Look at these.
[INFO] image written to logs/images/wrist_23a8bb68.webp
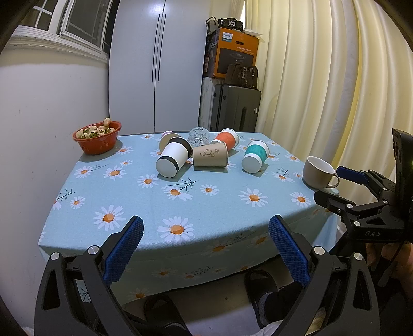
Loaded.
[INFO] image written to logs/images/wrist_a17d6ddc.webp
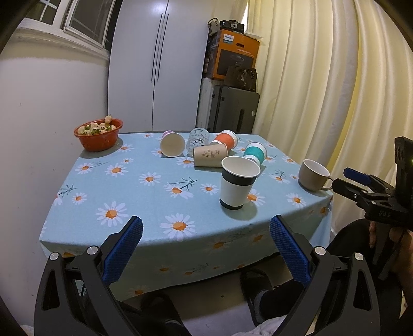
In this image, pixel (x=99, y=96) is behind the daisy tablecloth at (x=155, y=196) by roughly 77.6 cm.
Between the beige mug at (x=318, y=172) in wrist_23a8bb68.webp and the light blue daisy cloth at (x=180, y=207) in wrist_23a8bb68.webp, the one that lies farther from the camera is the beige mug.
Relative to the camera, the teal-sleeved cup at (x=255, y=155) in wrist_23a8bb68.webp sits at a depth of 40.9 cm.
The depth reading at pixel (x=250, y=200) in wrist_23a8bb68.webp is 33.8 cm.
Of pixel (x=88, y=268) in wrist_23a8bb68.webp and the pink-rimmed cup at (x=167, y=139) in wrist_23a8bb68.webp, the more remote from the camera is the pink-rimmed cup at (x=167, y=139) in wrist_23a8bb68.webp.
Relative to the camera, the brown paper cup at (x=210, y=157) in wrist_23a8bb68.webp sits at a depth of 40.4 cm.
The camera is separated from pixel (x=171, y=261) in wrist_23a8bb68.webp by 25.0 cm.
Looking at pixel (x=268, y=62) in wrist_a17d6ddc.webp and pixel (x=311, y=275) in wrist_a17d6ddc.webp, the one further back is pixel (x=268, y=62) in wrist_a17d6ddc.webp.
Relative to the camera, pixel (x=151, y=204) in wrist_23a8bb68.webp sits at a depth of 29.6 cm.
